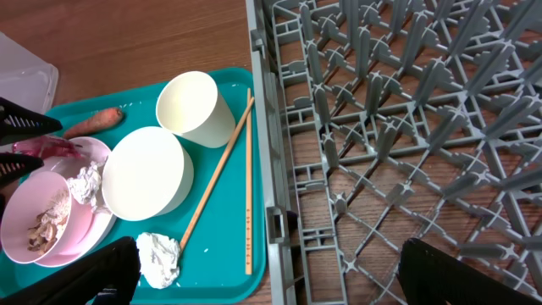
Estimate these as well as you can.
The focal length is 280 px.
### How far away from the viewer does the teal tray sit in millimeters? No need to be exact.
About 320 mm.

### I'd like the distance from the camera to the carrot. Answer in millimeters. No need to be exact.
About 418 mm.

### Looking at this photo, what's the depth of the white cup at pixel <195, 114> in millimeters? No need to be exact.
About 352 mm.

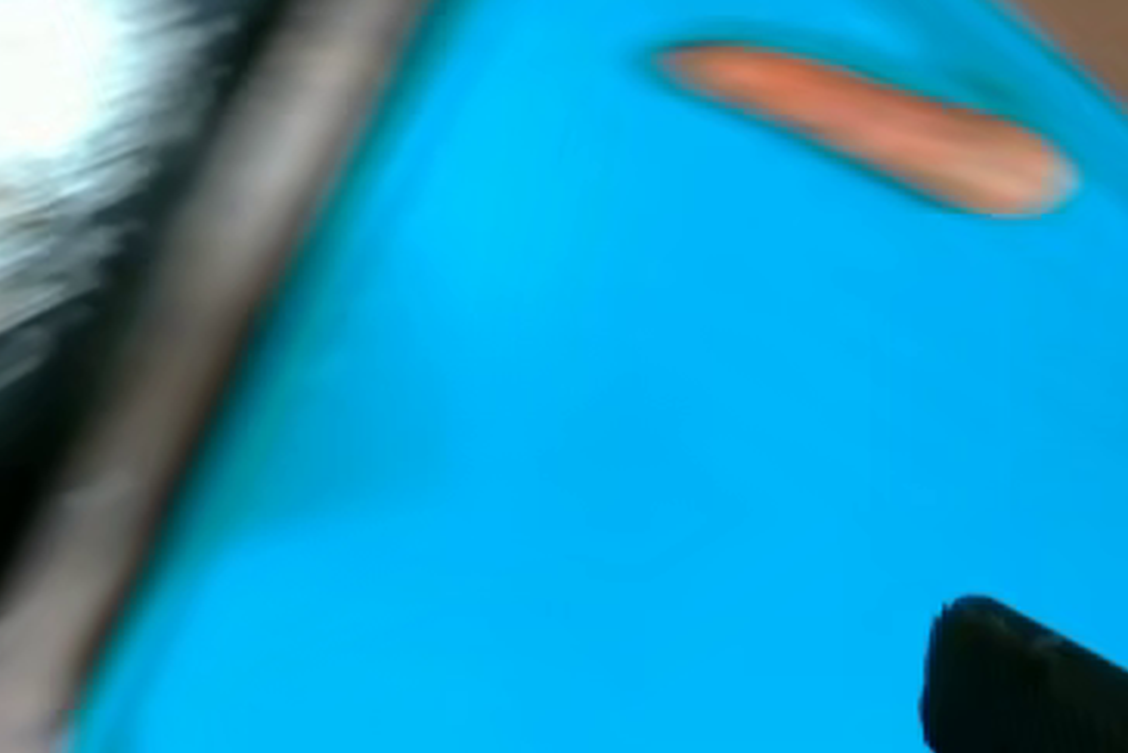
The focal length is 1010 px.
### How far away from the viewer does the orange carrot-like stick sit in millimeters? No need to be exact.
About 260 mm.

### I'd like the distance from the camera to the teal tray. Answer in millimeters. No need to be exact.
About 272 mm.

